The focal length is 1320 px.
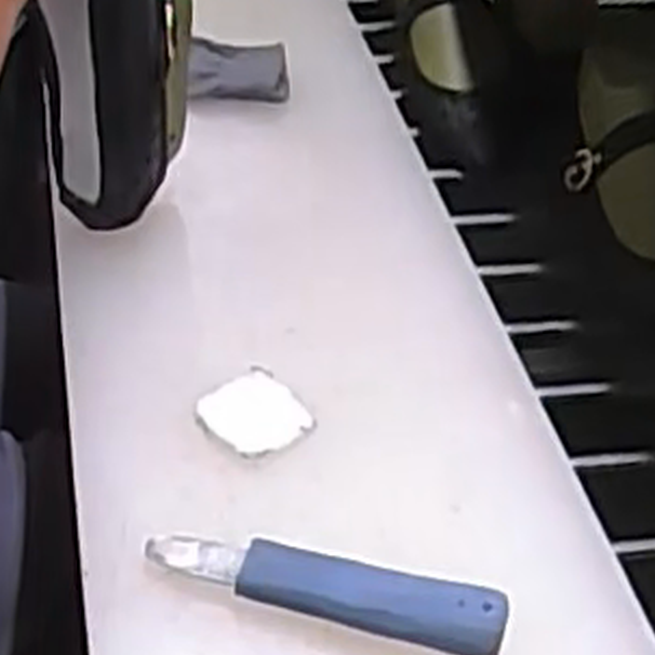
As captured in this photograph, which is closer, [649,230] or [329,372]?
[329,372]

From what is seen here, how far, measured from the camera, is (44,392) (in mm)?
1104

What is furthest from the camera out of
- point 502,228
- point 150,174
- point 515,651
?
point 502,228

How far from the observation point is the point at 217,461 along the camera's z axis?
637 millimetres

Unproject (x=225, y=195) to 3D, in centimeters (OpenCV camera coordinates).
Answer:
(-6.6, -8.4, 85.2)

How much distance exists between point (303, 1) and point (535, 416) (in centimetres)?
56.3

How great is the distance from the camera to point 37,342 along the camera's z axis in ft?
3.51

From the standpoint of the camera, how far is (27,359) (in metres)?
1.09

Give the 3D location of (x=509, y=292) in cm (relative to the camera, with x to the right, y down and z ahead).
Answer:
(12.5, -2.3, 92.0)

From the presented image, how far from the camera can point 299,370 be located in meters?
0.71

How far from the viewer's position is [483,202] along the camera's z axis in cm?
97.0

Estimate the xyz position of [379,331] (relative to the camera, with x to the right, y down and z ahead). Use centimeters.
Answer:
(2.9, 0.3, 75.5)

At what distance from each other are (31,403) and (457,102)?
17.12 inches

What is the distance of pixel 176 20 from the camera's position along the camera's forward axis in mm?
730

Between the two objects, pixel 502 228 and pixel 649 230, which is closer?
pixel 649 230

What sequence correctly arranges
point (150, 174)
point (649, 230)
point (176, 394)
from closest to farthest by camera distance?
point (176, 394), point (150, 174), point (649, 230)

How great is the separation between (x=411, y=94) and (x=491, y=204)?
5.30 inches

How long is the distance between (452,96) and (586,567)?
0.49 m

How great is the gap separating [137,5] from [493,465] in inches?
11.40

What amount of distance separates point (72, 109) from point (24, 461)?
229 mm

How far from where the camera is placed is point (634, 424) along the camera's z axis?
833 millimetres

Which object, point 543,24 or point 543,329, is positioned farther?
point 543,24

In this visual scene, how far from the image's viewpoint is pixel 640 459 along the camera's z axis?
2.478ft
